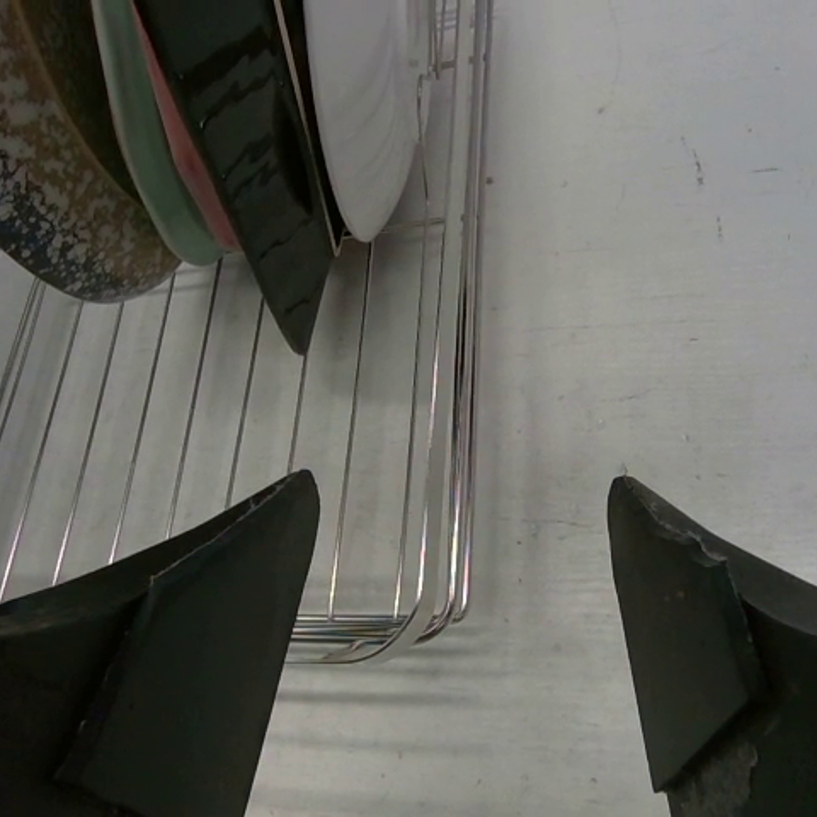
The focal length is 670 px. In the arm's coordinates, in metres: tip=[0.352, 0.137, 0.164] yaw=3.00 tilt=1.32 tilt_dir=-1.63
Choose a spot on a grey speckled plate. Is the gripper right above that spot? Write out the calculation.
Grey speckled plate: pixel (36, 174)
Spot straight below the gripper: (570, 597)
Offset right in the image: about -0.147 m
Offset up in the image: about 0.116 m
Image right, in the arm's axes = (cos(yaw), sin(yaw)) = (cos(3.00), sin(3.00)) = (-0.990, 0.141)
Image up, in the arm's axes = (-sin(yaw), cos(yaw)) = (-0.141, -0.990)
Move = offset right * image right + offset up * image up = -0.147 * (-0.990, 0.141) + 0.116 * (-0.141, -0.990) = (0.129, -0.136) m
New position = tip + move = (0.352, 0.137) + (0.129, -0.136) = (0.481, 0.001) m
Length of the move = sqrt(0.129^2 + (-0.136)^2) = 0.187 m
Lined up (within 0.02 m)? 0.187 >= 0.02, so no
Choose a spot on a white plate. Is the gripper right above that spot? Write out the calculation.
White plate: pixel (365, 43)
Spot straight below the gripper: (570, 597)
Offset right in the image: about -0.041 m
Offset up in the image: about 0.165 m
Image right, in the arm's axes = (cos(yaw), sin(yaw)) = (cos(3.00), sin(3.00)) = (-0.990, 0.141)
Image up, in the arm's axes = (-sin(yaw), cos(yaw)) = (-0.141, -0.990)
Move = offset right * image right + offset up * image up = -0.041 * (-0.990, 0.141) + 0.165 * (-0.141, -0.990) = (0.017, -0.169) m
New position = tip + move = (0.352, 0.137) + (0.017, -0.169) = (0.369, -0.032) m
Length of the move = sqrt(0.017^2 + (-0.169)^2) = 0.170 m
Lined up (within 0.02 m)? 0.170 >= 0.02, so no
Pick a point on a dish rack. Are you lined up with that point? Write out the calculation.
Dish rack: pixel (108, 426)
Spot straight below the gripper: (570, 597)
Offset right in the image: about -0.259 m
Offset up in the image: about 0.101 m
Image right, in the arm's axes = (cos(yaw), sin(yaw)) = (cos(3.00), sin(3.00)) = (-0.990, 0.141)
Image up, in the arm's axes = (-sin(yaw), cos(yaw)) = (-0.141, -0.990)
Move = offset right * image right + offset up * image up = -0.259 * (-0.990, 0.141) + 0.101 * (-0.141, -0.990) = (0.242, -0.137) m
New position = tip + move = (0.352, 0.137) + (0.242, -0.137) = (0.594, 0.000) m
Length of the move = sqrt(0.242^2 + (-0.137)^2) = 0.278 m
Lined up (within 0.02 m)? 0.278 >= 0.02, so no
